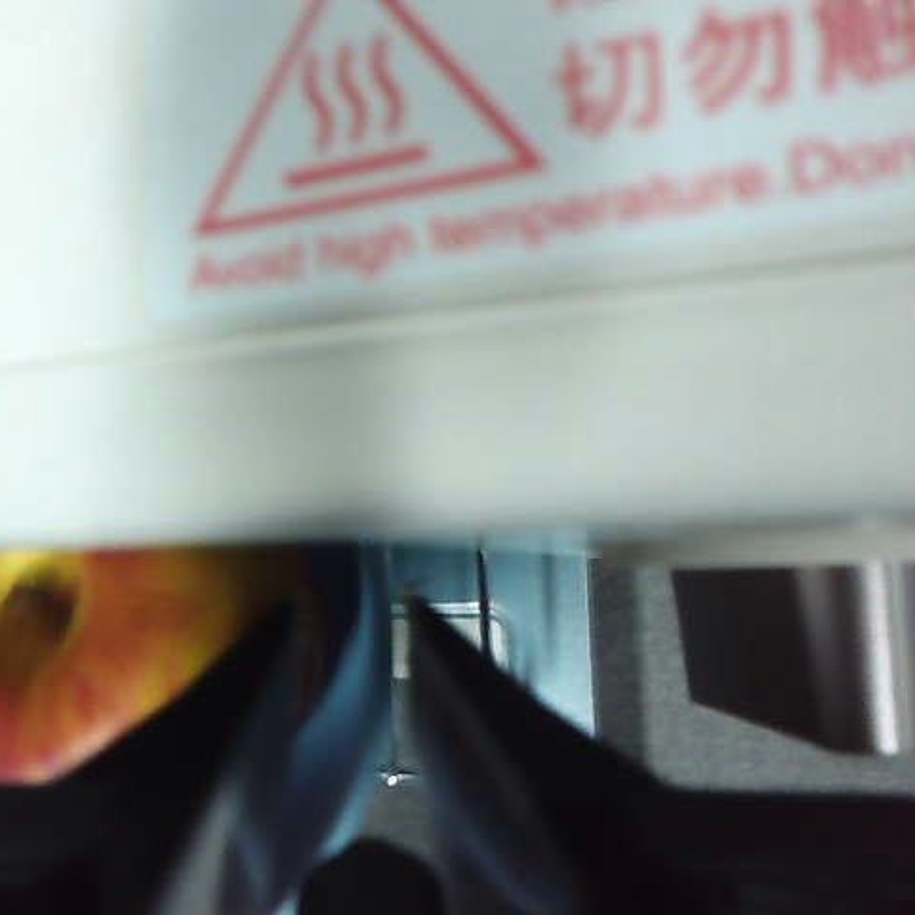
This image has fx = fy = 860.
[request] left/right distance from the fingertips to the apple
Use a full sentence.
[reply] With respect to the gripper tips, the lateral displacement of the apple is 0.052 meters to the left.
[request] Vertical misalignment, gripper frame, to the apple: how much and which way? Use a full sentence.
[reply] On the wrist cam picture, the apple is away from where the fingers aim, vertically, by 0.003 meters down.
